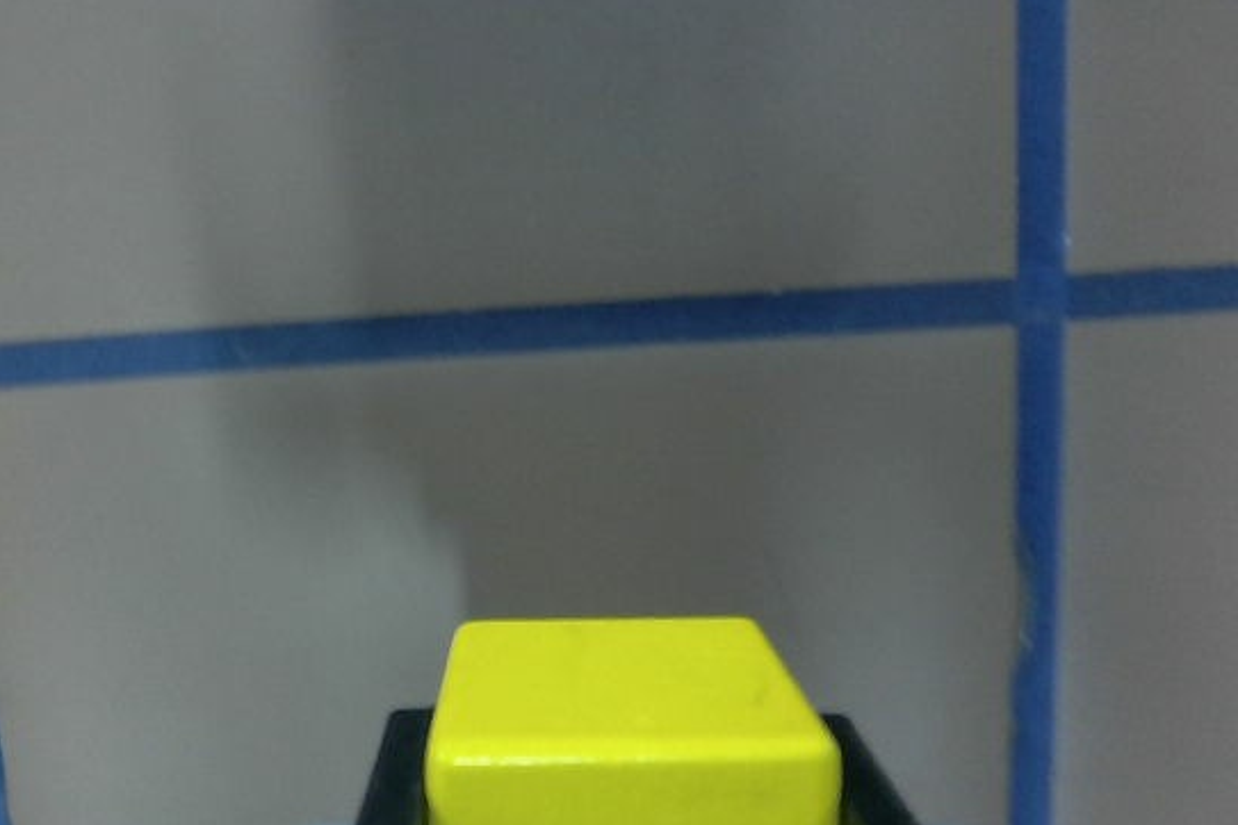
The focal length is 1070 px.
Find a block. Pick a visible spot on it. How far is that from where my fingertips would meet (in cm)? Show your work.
Where the fingertips would meet: at (603, 685), depth ≈ 15.9 cm
Block: at (632, 771), depth ≈ 13.0 cm
Forward = object depth - fingertip depth = 13.0 - 15.9 = -2.9 cm
Right of the fingertips ≈ 0.1 cm
Down from the fingertips ≈ 0.3 cm
Distance = √(forward² + right² + down²) = √((-2.9)² + 0.1² + 0.3²) = 2.9 cm
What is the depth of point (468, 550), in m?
0.238
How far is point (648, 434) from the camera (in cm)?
23.3
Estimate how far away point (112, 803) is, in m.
0.249
